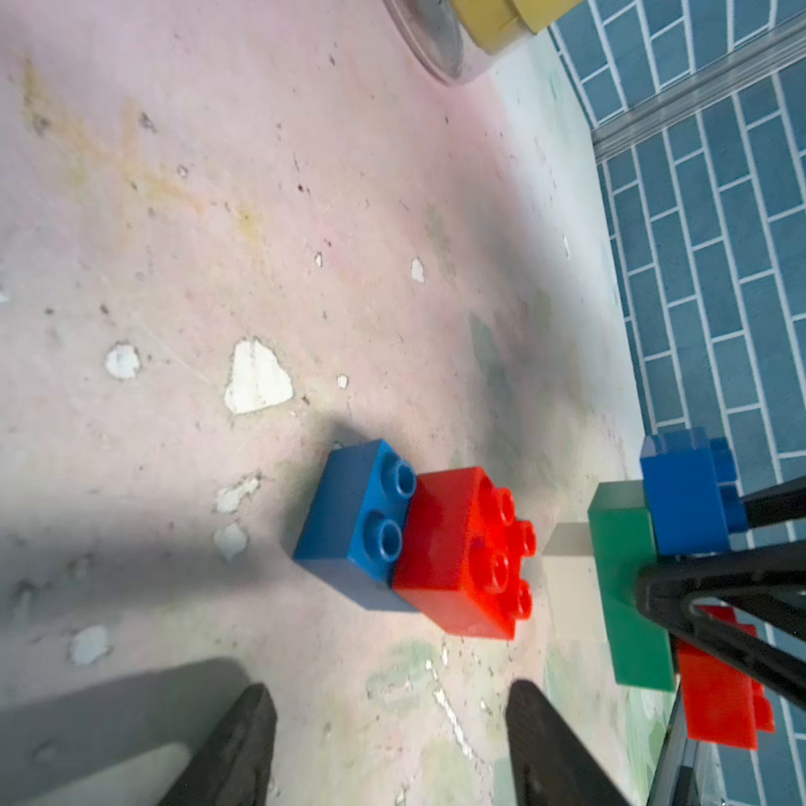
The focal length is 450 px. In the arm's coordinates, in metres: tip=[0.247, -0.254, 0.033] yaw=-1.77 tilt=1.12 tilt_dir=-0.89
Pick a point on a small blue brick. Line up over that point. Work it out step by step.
Small blue brick: pixel (351, 539)
Where the gripper would land: (312, 675)
Offset right in the image ≈ -0.007 m (as if seen from straight overhead; perspective puts the point's pixel right of the landing spot)
Offset up in the image ≈ 0.029 m
Image right, in the arm's axes = (cos(yaw), sin(yaw)) = (cos(-1.77), sin(-1.77)) = (-0.198, -0.980)
Image up, in the arm's axes = (-sin(yaw), cos(yaw)) = (0.980, -0.198)
Move = offset right × image right + offset up × image up = -0.007 × (-0.198, -0.980) + 0.029 × (0.980, -0.198) = (0.030, 0.001) m
New position = tip + move = (0.247, -0.254) + (0.030, 0.001) = (0.277, -0.253) m
Distance to move = √(0.030² + 0.001²) = 0.030 m
Lined up before moving (within 0.02 m)? 0.030 ≥ 0.02, so no
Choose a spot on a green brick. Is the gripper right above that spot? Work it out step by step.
Green brick: pixel (620, 522)
Where the gripper would land: (312, 675)
Offset right in the image ≈ 0.088 m
Offset up in the image ≈ 0.038 m
Image right, in the arm's axes = (cos(yaw), sin(yaw)) = (cos(-1.77), sin(-1.77)) = (-0.198, -0.980)
Image up, in the arm's axes = (-sin(yaw), cos(yaw)) = (0.980, -0.198)
Move = offset right × image right + offset up × image up = 0.088 × (-0.198, -0.980) + 0.038 × (0.980, -0.198) = (0.020, -0.094) m
New position = tip + move = (0.247, -0.254) + (0.020, -0.094) = (0.267, -0.348) m
Distance to move = √(0.020² + (-0.094)²) = 0.096 m
Lined up (within 0.02 m)? 0.096 ≥ 0.02, so no
